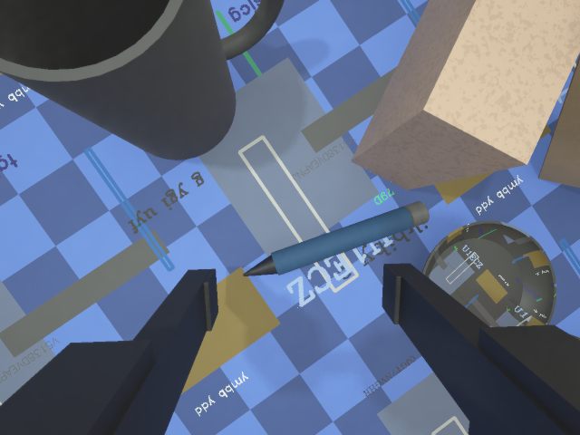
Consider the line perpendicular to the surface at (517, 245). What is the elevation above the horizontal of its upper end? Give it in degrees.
43 deg
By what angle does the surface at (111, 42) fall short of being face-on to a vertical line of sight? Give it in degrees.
90 deg
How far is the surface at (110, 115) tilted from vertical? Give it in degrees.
0 deg
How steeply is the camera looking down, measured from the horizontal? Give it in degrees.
86 deg
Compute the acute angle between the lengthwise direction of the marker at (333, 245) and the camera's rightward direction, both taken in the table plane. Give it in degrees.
19 deg
